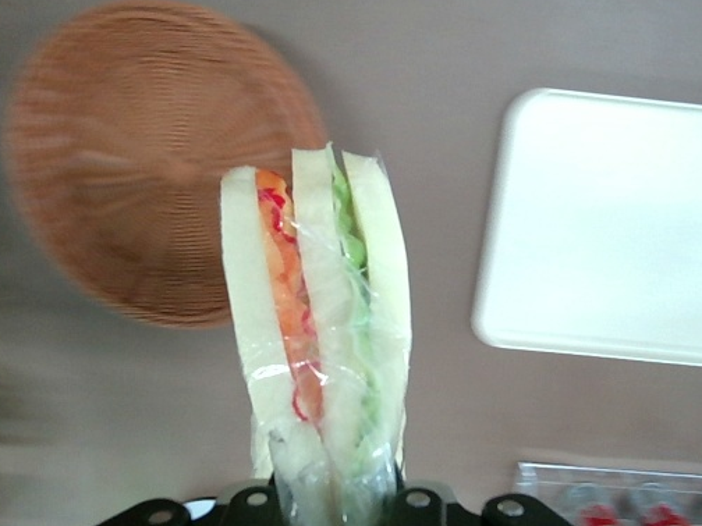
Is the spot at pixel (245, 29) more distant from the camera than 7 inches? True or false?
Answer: true
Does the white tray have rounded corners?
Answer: Yes, its visible corners are rounded.
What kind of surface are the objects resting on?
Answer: A plain grey surface
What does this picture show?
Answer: A gripper holds a plastic-wrapped sandwich above a surface with a round woven basket, a white tray and a clear container holding something red.
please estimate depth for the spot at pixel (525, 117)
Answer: approx. 19.8 inches
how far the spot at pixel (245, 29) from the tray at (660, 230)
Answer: approx. 17.1 inches
